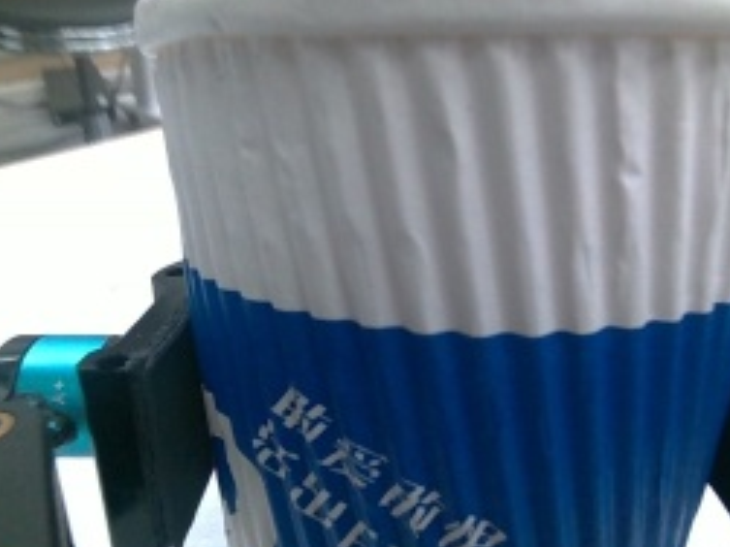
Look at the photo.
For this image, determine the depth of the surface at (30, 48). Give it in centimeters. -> 100.7
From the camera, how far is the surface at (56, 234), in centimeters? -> 26.1
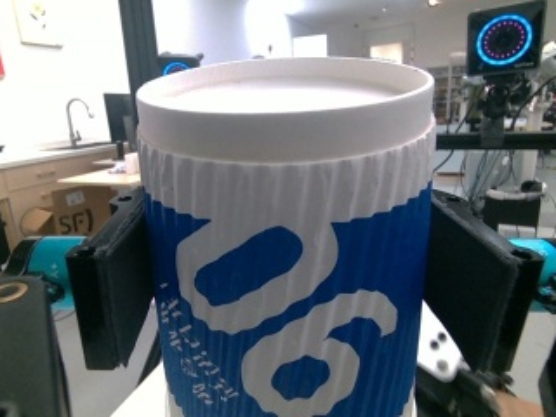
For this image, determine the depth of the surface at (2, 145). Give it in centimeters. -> 253.3
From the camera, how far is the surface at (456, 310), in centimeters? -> 8.4
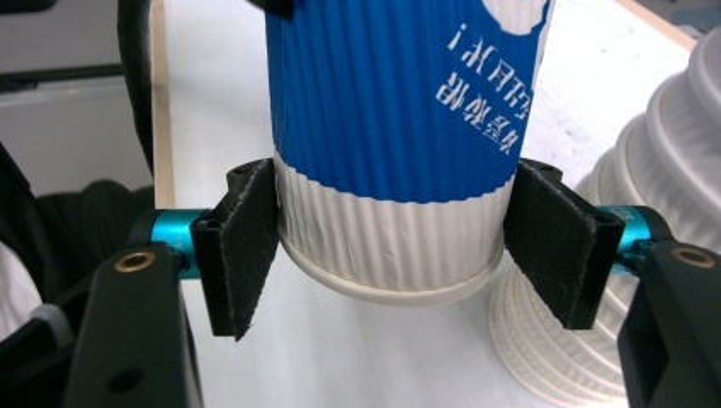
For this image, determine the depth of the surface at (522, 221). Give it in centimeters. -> 10.0
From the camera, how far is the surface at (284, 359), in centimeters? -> 18.2
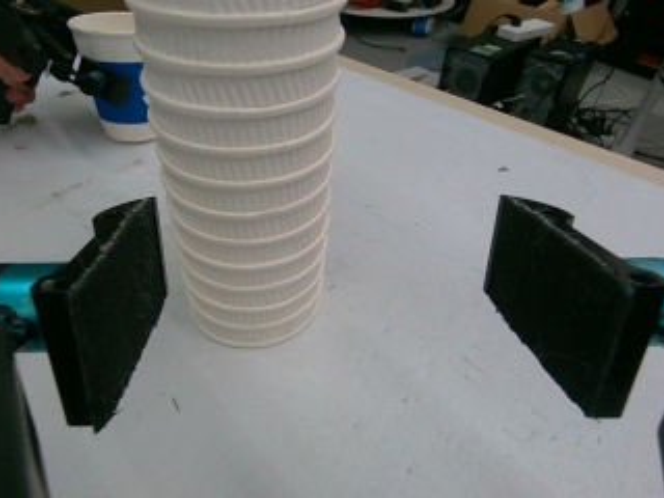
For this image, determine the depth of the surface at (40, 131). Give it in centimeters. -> 39.5
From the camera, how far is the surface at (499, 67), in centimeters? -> 156.9
